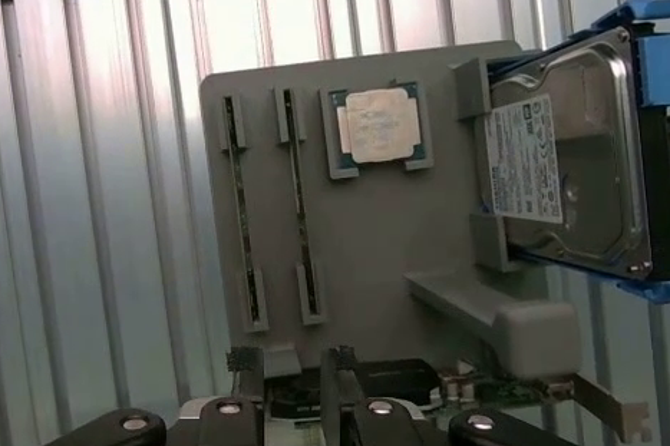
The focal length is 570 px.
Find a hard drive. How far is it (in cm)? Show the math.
Position in the image: (604, 210)
Edge pixels: (573, 44), (594, 270)
Size in pixels = √((594 - 573)² + (270 - 44)²) = 227 px
Physical size ≈ 10.0 cm
Depth = focal length · physical size / size in pixels = 570 · 10.0 / 227 = 25.1 cm
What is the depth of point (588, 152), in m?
0.240
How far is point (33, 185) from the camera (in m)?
0.362
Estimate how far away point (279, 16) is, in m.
0.364
